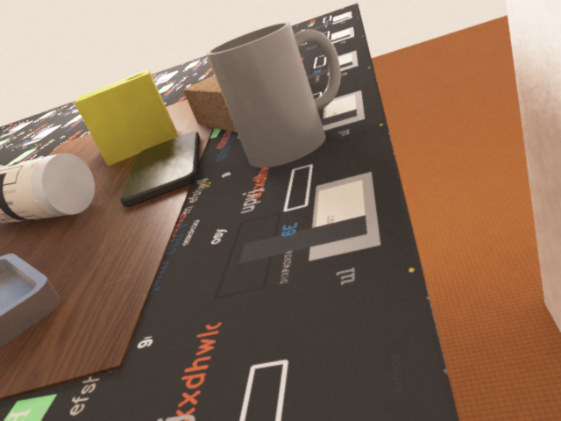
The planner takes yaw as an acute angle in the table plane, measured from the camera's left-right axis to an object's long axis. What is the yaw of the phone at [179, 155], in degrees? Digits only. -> 82
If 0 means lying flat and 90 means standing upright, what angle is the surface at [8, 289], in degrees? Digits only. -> 0
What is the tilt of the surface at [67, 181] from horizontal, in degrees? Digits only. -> 90
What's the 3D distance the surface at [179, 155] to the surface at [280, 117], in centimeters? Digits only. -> 13.8
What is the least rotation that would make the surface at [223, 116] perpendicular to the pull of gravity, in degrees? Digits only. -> 90
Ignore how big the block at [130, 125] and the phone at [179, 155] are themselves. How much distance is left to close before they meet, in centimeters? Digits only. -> 2.6
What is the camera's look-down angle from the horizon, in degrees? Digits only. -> 25
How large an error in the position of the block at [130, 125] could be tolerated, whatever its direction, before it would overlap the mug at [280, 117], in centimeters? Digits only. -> 16.3
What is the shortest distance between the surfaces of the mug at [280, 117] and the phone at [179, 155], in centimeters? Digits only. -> 4.5
